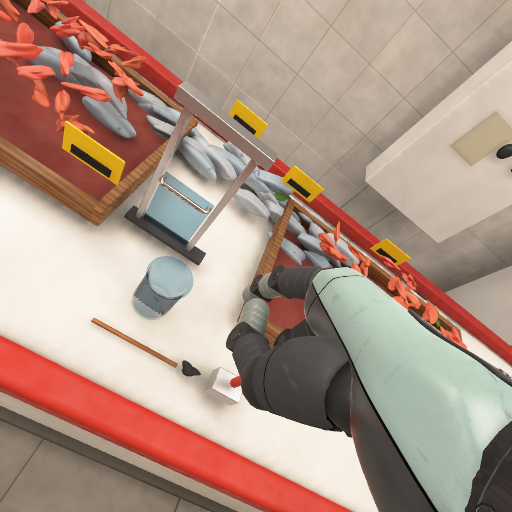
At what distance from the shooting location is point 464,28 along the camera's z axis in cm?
154.5

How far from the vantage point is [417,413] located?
6.7cm

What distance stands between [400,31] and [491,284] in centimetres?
176.2

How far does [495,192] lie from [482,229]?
0.635 metres

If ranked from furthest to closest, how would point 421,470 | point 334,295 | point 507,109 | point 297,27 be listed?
point 297,27 > point 507,109 > point 334,295 > point 421,470

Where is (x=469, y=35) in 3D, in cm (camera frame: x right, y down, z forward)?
(109.8, -113.4, 155.7)

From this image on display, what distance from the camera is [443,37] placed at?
159.1 cm

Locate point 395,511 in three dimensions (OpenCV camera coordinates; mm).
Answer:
(30, 55, 65)

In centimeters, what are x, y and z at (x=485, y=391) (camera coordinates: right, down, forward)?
(5.0, 3.0, 6.6)

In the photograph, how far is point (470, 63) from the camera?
163.1 centimetres

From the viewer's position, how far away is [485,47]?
1.571 metres

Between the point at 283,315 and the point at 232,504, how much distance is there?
0.812 m

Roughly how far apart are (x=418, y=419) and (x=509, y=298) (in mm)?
2552

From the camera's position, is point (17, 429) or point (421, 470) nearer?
point (421, 470)

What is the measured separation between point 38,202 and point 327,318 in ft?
2.539

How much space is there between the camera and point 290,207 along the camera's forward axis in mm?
1055

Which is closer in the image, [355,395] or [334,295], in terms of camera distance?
[355,395]

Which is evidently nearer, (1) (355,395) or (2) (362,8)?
(1) (355,395)

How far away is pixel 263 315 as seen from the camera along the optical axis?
6.72 inches

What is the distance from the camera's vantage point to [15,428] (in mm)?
1115

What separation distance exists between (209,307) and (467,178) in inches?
67.90

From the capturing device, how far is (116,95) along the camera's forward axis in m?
0.764

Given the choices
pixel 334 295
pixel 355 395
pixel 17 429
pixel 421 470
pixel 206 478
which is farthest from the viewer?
pixel 17 429
